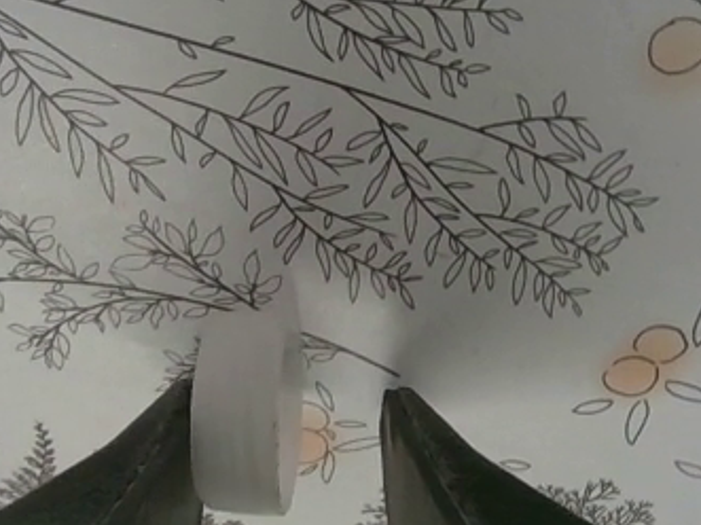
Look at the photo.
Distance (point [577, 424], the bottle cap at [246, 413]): 2.5 in.
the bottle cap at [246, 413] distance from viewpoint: 5.0 in.
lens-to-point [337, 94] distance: 4.8 in.
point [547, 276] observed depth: 5.4 in.
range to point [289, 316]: 5.6 in.
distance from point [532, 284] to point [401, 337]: 0.9 in.
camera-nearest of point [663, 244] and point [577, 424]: Point [663, 244].
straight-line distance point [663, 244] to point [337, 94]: 2.2 in.
